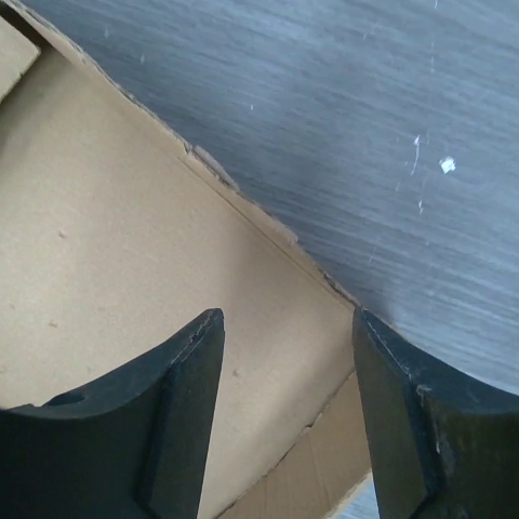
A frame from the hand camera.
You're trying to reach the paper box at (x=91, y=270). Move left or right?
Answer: left
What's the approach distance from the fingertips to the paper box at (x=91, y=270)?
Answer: about 2.1 inches
